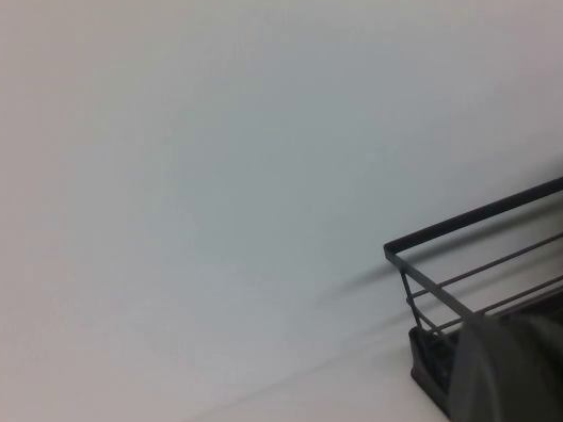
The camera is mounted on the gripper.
- depth at point x=21, y=287: 50.2 centimetres
- z offset point x=366, y=44 from point x=498, y=421: 45.2 centimetres
- closest to lens, the rack at x=477, y=261 or point x=4, y=81: point x=4, y=81
- measured depth of point x=3, y=408: 52.4 centimetres
